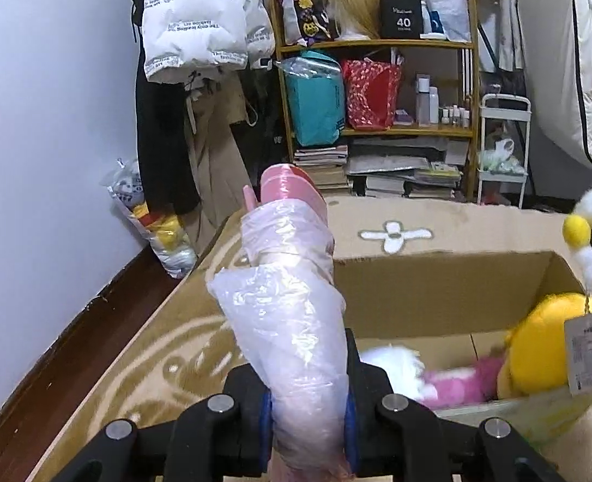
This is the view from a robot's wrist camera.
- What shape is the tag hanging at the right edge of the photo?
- The tag is roughly rectangular.
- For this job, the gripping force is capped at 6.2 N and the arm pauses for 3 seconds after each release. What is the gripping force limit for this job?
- 6.2 N
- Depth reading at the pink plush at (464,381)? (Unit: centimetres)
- Around 22.6 centimeters.
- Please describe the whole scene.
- A black gripper holds an object wrapped in clear plastic with a pink top, above a tan patterned blanket. To the right is an open cardboard box with fluffy yellow, pink and white things in it. Behind are hanging clothes, a shelf filled with bags and bottles, and a small white rack.
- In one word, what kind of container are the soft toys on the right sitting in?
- Box
